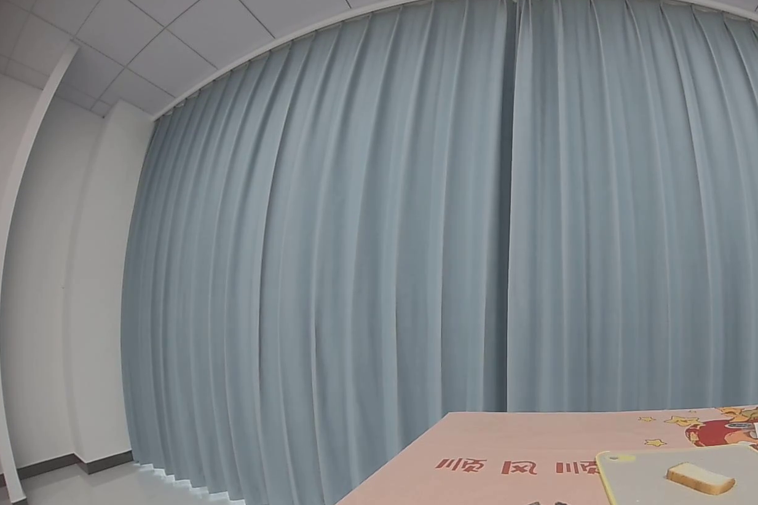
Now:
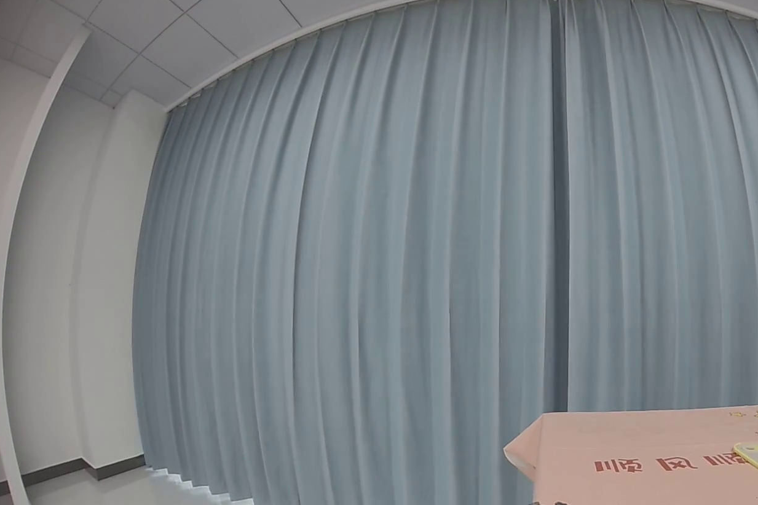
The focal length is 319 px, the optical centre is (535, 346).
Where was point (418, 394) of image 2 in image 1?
[370, 392]
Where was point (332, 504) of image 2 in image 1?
[296, 497]
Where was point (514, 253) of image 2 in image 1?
[458, 255]
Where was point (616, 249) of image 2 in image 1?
[558, 249]
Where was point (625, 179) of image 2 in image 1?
[570, 179]
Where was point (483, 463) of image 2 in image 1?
hidden
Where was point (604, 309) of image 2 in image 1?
[545, 310]
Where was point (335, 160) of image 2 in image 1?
[299, 168]
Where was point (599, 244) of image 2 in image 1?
[541, 244]
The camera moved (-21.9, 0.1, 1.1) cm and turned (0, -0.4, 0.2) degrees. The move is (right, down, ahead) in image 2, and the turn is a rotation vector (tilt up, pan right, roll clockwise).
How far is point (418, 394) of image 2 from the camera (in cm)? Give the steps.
In image 1: (370, 392)
Lens distortion: too large to triangulate
Estimated depth ≈ 127.3 cm
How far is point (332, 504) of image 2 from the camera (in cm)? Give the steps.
In image 1: (296, 497)
Lens distortion: too large to triangulate
Estimated depth ≈ 125.1 cm
